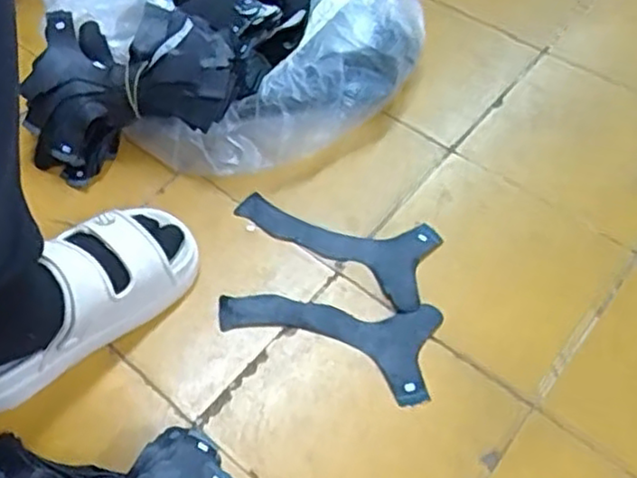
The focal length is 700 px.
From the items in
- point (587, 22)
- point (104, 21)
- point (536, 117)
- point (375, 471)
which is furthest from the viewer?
point (587, 22)

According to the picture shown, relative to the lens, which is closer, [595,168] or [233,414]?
[233,414]

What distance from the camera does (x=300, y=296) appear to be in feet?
2.17

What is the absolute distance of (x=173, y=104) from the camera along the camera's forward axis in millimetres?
675

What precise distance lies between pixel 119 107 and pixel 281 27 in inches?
7.33

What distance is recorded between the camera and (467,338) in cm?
64.1

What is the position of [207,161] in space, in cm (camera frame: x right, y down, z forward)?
(-11.4, -8.0, 70.5)

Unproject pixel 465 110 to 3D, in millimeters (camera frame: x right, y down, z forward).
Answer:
(153, -137, 773)

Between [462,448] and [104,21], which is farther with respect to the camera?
[104,21]

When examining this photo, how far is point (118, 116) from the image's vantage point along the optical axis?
0.68 metres

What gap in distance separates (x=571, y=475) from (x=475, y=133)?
341mm

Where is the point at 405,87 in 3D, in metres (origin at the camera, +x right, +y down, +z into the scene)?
(0.090, -0.162, 0.764)

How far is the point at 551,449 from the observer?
598 millimetres

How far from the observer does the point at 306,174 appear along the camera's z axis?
727 mm

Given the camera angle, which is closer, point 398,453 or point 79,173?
point 398,453

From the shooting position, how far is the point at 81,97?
68.3 cm

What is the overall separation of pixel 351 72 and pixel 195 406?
0.36 meters

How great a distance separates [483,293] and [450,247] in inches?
2.15

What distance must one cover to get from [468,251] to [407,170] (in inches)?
4.33

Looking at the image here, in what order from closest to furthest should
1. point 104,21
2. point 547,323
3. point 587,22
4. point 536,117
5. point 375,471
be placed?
point 375,471, point 547,323, point 104,21, point 536,117, point 587,22

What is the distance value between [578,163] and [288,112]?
29.1 centimetres

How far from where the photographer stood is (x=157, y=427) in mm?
588

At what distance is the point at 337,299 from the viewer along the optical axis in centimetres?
66.0
